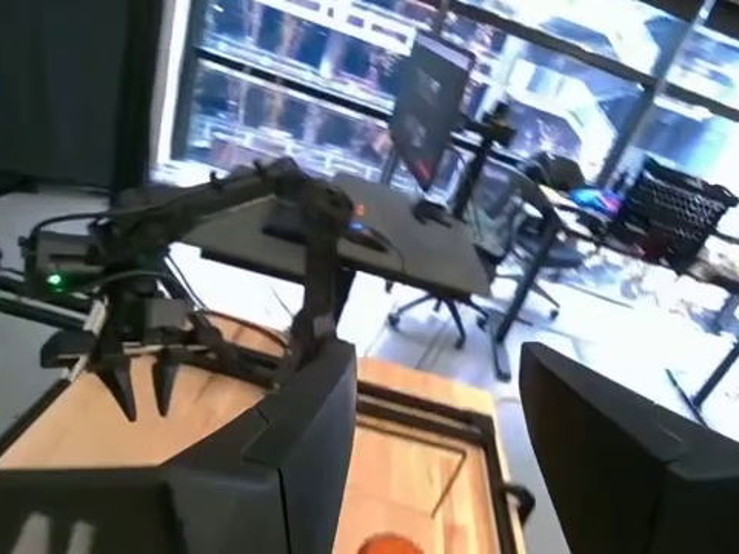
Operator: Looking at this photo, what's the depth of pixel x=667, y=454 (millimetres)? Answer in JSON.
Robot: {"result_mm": 58}
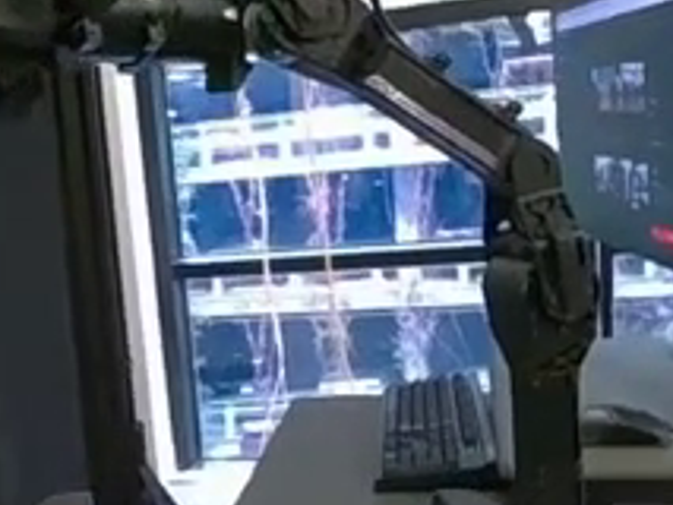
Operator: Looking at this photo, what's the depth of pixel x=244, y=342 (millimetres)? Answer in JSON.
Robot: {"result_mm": 4071}
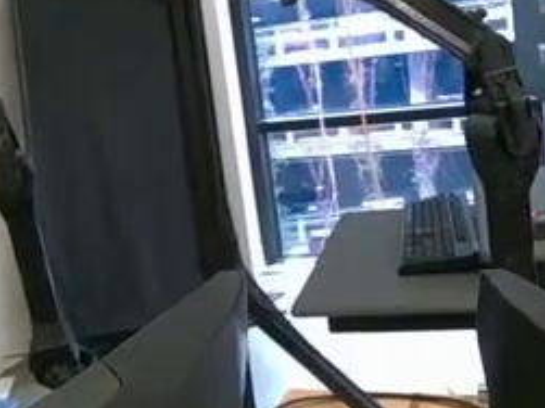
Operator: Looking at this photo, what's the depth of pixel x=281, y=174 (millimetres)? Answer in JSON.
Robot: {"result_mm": 4160}
